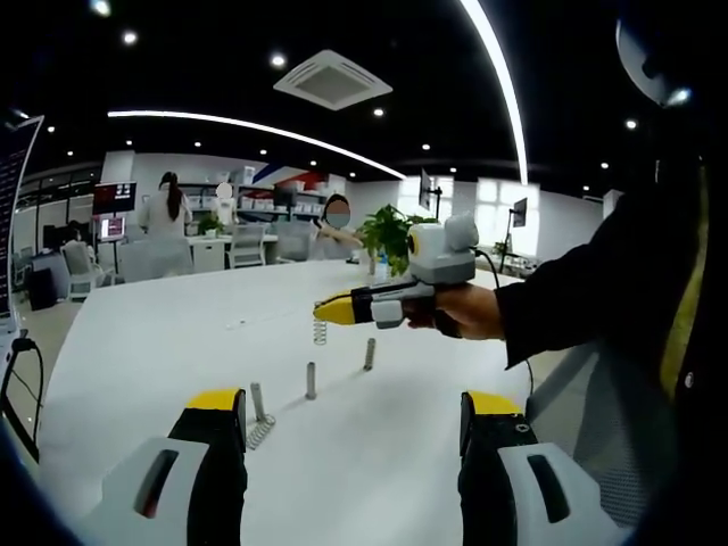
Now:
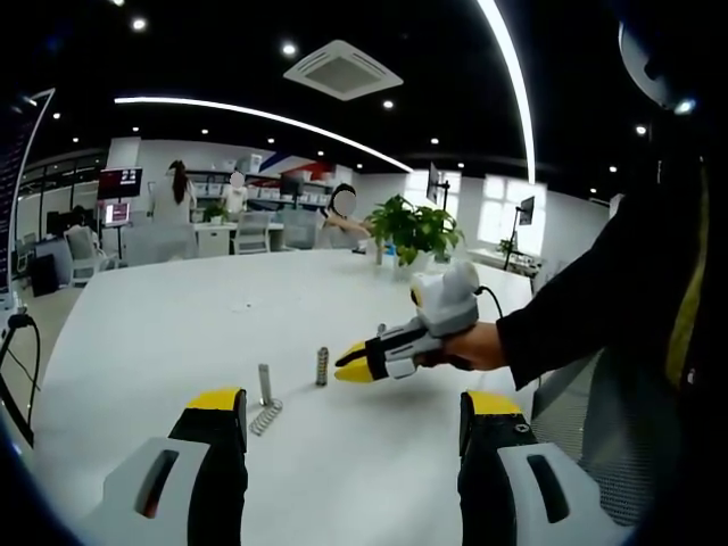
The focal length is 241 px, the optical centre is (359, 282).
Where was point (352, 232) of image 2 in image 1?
[345, 242]
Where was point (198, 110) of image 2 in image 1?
[190, 123]
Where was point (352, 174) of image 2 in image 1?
[345, 183]
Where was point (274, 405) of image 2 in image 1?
[267, 421]
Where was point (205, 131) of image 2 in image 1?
[198, 144]
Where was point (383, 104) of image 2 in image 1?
[374, 112]
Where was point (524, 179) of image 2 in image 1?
[517, 180]
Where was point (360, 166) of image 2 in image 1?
[352, 175]
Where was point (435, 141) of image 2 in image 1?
[426, 147]
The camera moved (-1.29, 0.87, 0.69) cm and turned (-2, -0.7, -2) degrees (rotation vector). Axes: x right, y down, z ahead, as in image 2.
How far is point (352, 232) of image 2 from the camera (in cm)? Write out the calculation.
Match in image 1: (345, 242)
Lens distortion: small
With the camera's turn undone = (345, 242) rotated by (2, 0.7, 2) degrees = (349, 233)
Shift in x = 349 - 352 = -3 px, too small to triangulate
Estimated depth: about 169.3 cm
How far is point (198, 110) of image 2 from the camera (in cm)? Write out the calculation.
Match in image 1: (190, 123)
Lens distortion: too large to triangulate
Estimated depth: about 298.1 cm
